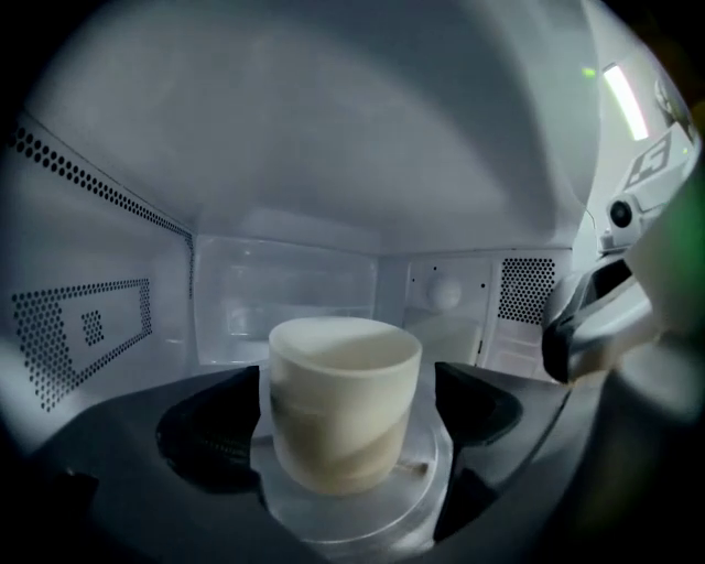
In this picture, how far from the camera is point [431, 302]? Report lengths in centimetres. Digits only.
20.0

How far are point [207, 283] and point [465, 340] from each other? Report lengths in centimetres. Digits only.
32.7

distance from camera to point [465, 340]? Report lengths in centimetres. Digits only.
15.6

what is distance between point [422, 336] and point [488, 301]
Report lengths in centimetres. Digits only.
9.7

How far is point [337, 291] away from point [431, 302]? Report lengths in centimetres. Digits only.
14.6

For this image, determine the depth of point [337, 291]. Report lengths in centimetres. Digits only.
27.5

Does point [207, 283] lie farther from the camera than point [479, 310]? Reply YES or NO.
YES

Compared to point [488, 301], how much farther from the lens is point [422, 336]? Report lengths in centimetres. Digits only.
6.8

